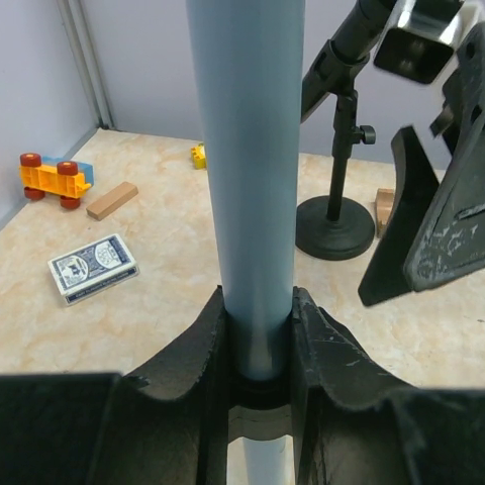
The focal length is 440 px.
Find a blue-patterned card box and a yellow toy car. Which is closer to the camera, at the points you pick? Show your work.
Blue-patterned card box: at (93, 268), depth ≈ 51.6 cm
Yellow toy car: at (52, 178), depth ≈ 60.9 cm
Compare the depths: 51.6 < 60.9
Closer: blue-patterned card box
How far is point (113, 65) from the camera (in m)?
0.76
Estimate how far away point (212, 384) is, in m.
0.09
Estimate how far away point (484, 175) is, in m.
0.19
